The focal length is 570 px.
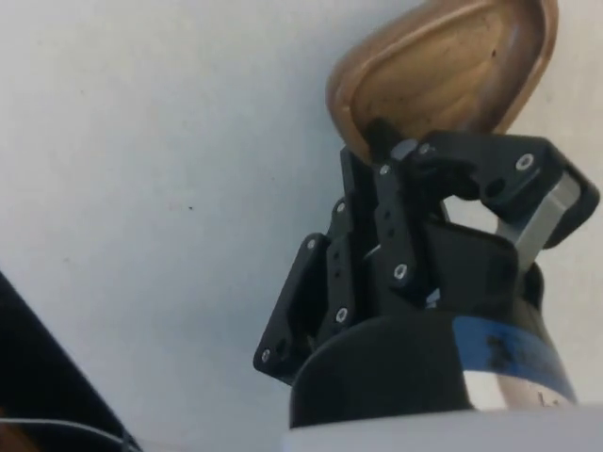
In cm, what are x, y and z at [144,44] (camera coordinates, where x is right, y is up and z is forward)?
(-8.2, 9.9, 29.9)

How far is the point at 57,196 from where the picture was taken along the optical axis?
1.240 ft

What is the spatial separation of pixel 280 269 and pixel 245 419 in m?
0.193

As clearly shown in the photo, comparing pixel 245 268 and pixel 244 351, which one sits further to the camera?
pixel 244 351

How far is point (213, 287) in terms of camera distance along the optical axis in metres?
0.409

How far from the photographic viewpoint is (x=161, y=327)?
0.449 meters

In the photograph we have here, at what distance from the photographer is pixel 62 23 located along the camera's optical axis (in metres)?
0.299

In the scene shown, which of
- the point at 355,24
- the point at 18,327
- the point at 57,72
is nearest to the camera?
the point at 355,24

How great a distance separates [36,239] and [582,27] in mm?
361

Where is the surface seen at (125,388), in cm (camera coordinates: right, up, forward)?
(-15.8, -13.6, 51.4)

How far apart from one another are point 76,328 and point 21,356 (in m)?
0.141

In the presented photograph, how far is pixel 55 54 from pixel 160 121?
6.4 cm

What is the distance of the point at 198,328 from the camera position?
44.2 cm

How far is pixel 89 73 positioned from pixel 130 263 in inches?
5.58

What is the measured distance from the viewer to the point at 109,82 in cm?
31.7

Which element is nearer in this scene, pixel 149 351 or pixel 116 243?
pixel 116 243

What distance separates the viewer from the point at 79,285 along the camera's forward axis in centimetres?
43.3

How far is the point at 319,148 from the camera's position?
1.050ft

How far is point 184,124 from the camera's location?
1.068 feet

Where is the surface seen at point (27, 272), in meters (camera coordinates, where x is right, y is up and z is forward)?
(-0.206, -0.027, 0.433)

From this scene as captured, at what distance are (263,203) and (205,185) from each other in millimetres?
37

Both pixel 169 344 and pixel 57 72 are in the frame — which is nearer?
pixel 57 72

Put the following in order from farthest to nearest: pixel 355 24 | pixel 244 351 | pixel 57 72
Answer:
pixel 244 351 → pixel 57 72 → pixel 355 24
